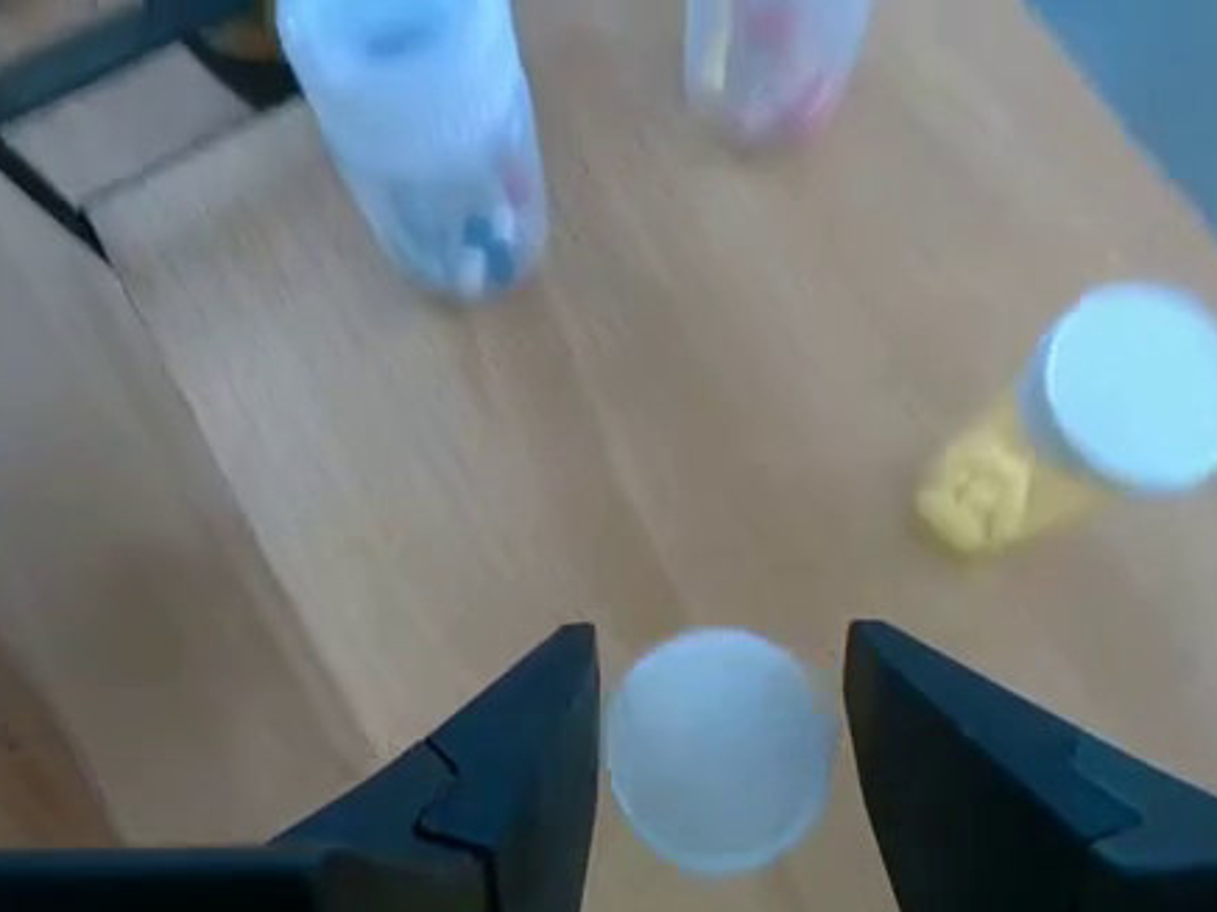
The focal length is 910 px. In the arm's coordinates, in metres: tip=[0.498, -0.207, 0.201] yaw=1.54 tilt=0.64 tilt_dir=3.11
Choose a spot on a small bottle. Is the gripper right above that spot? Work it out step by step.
Small bottle: pixel (715, 751)
Going straight down, the gripper lands at: (741, 657)
Offset right in the image ≈ -0.005 m
Offset up in the image ≈ -0.011 m
Image right, in the arm's axes = (cos(yaw), sin(yaw)) = (cos(1.54), sin(1.54)) = (0.031, 1.000)
Image up, in the arm's axes = (-sin(yaw), cos(yaw)) = (-1.000, 0.031)
Move = offset right * image right + offset up * image up = -0.005 * (0.031, 1.000) + (-0.011) * (-1.000, 0.031) = (0.011, -0.005) m
Target = tip + move = (0.498, -0.207) + (0.011, -0.005) = (0.509, -0.212) m
Distance to move = sqrt(0.011^2 + (-0.005)^2) = 0.012 m
Lined up (within 0.02 m)? 0.012 < 0.02, so yes
